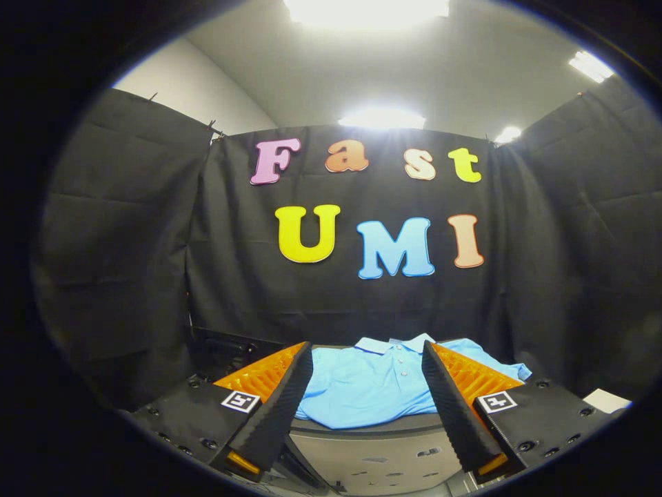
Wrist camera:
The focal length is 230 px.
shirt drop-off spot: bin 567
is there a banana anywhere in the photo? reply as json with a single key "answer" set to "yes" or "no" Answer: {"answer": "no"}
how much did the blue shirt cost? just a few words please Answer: can't tell from the photo
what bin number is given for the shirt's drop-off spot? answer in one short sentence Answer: the shirt's drop-off spot is bin 567.
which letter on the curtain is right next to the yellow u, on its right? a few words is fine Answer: the blue m
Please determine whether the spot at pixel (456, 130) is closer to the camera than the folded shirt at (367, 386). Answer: no
